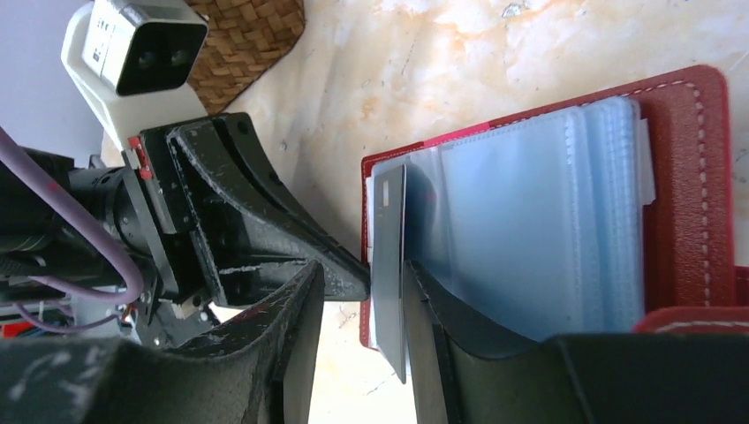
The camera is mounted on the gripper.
Q1. What is the remaining forward travel for the fingers to reach the woven basket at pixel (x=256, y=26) (millimeters)? Number only.
A1. 169

Q2. how much left or right till im lined up with the woven basket
Use millimeters. Number only. Count right as positive.
A2. -72

Q3. So is the red card holder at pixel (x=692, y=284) left of the fingers, or right of them?
A3. right

